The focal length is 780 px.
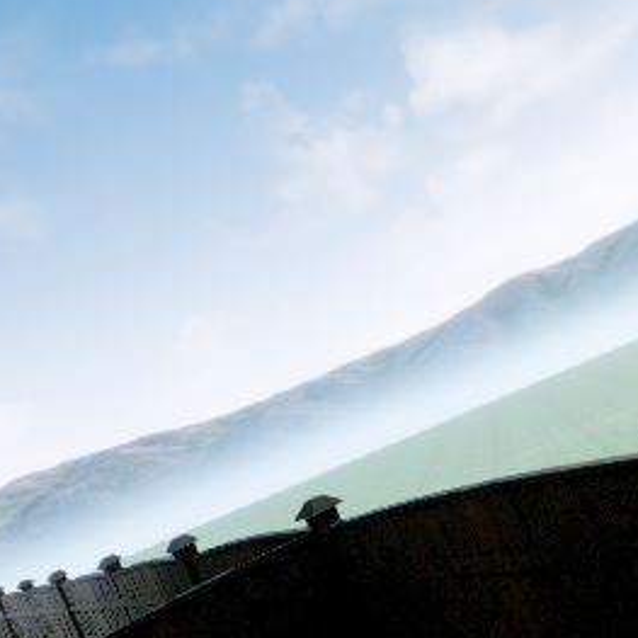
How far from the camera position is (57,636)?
608 inches

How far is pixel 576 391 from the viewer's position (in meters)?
31.3

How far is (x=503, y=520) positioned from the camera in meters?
4.50

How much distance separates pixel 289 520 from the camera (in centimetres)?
3045

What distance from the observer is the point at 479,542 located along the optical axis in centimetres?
474

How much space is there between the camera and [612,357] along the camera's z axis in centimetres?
4047

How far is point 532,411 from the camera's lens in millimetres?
31366

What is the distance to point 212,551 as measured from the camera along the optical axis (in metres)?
8.18

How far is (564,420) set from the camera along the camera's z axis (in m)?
24.1
